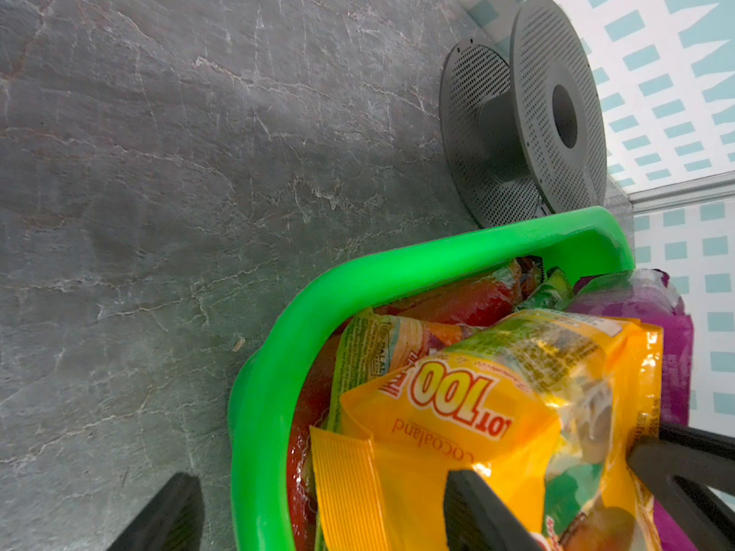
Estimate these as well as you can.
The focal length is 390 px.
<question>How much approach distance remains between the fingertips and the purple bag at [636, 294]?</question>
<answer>Approximately 14.2 cm.</answer>
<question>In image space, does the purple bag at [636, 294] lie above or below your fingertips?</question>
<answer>In the image, the purple bag at [636, 294] is above the fingertips.</answer>
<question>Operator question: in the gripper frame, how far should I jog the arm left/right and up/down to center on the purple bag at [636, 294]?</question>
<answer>To center the purple bag at [636, 294] on the tool axis, the gripper moves 19.3 cm to the right and 2.5 cm down.</answer>
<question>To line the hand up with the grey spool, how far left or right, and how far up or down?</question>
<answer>Move the gripper 15.5 cm to the right and 5.7 cm up.</answer>
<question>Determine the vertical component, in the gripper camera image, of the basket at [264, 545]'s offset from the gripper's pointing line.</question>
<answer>Roughly 2.8 cm down.</answer>
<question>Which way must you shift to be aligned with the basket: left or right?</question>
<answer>Left for the basket.</answer>
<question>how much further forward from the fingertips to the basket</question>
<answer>Something like 0.5 cm.</answer>
